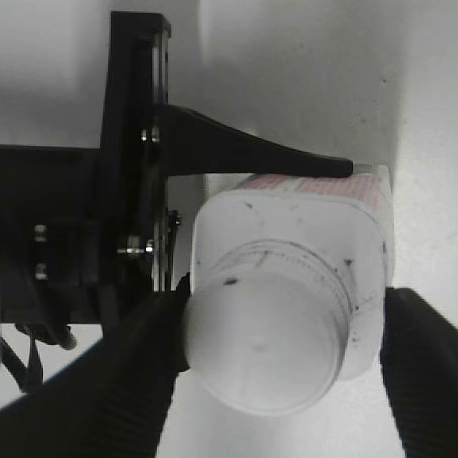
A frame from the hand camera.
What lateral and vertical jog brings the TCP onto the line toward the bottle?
Right: 0.3 centimetres / up: 1.8 centimetres.
